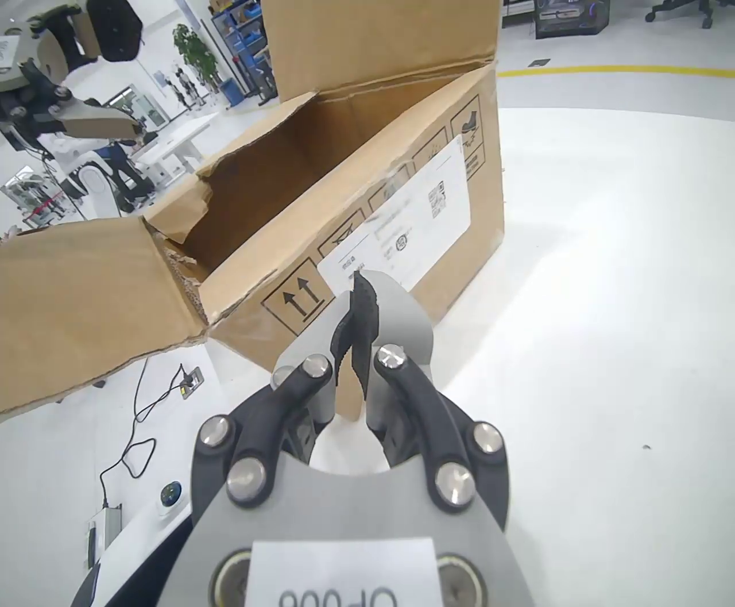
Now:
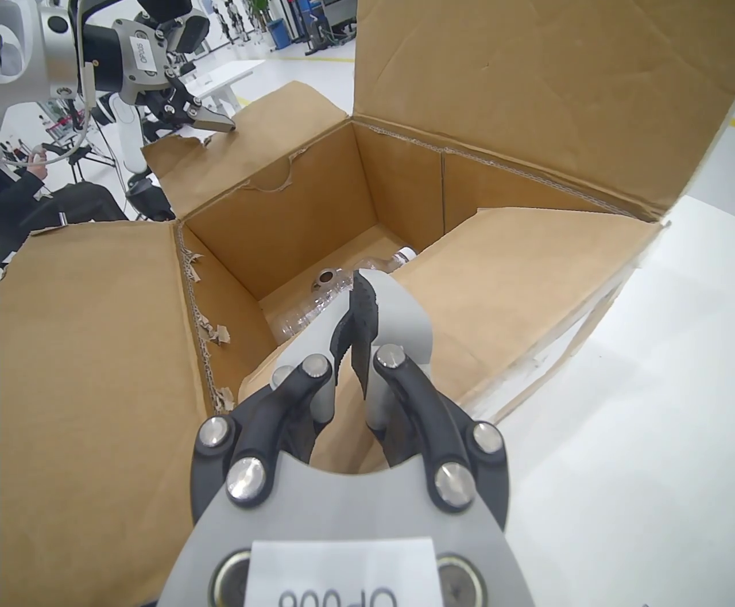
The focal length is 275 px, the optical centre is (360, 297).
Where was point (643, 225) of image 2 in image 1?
[479, 70]
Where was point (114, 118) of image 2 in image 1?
[86, 190]
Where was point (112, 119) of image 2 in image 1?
[84, 192]
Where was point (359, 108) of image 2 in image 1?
[284, 97]
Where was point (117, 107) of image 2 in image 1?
[87, 179]
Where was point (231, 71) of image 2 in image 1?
[189, 128]
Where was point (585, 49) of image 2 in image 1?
out of view
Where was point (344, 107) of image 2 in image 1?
hidden
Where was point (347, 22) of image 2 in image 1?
hidden
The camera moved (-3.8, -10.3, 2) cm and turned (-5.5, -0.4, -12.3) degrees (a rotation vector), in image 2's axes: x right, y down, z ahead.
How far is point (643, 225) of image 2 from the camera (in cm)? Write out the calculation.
Match in image 1: (479, 70)
Lens distortion: too large to triangulate
Depth by eye ≈ 13.2 cm
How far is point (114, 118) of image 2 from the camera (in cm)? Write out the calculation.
Match in image 1: (86, 190)
Lens distortion: too large to triangulate
Depth by eye ≈ 157.3 cm
